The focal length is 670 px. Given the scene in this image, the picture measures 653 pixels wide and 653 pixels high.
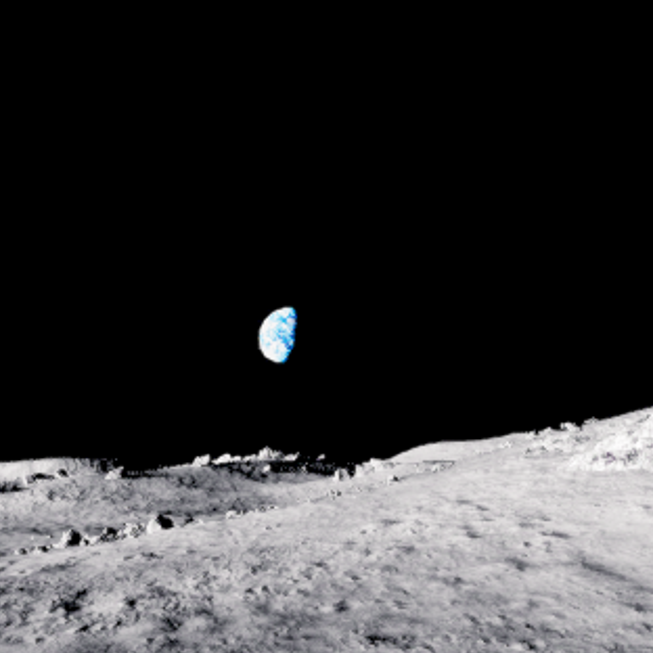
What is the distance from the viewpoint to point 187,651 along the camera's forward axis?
39.3ft

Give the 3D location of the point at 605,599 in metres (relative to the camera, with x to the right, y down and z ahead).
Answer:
(5.32, 5.24, 11.65)

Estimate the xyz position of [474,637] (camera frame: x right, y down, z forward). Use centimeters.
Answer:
(255, 541, 1072)

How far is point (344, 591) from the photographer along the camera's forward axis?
50.0 feet

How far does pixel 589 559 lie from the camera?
14654 millimetres

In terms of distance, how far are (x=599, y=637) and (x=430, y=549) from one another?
29.4 ft

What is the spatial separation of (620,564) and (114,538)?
115 ft

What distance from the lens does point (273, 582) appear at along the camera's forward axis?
17479 millimetres

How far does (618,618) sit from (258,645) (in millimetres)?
6461

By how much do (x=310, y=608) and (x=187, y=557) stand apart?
40.1 ft

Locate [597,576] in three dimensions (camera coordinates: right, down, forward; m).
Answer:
(5.84, 5.44, 13.26)

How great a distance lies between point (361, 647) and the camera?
1099 cm

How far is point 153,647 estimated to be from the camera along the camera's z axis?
1256cm

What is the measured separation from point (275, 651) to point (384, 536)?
36.7 feet

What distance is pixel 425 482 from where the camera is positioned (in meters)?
32.7

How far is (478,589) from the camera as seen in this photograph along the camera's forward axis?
13611 millimetres

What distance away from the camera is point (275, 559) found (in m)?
21.3

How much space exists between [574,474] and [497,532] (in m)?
7.44
